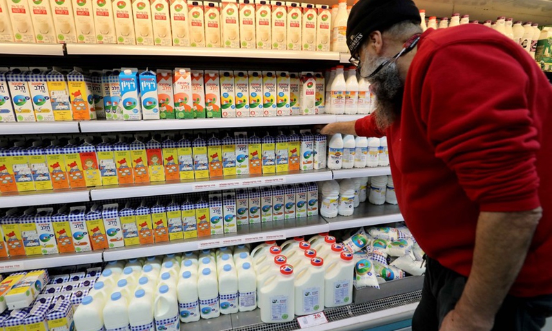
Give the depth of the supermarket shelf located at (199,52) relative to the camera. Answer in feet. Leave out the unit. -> 4.6
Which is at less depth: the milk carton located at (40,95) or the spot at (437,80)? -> spot at (437,80)
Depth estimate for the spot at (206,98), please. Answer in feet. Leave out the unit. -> 5.1
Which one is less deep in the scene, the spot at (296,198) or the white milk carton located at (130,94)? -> white milk carton located at (130,94)
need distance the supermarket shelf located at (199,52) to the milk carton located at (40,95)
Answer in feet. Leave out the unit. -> 2.2
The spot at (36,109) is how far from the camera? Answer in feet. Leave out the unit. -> 4.6
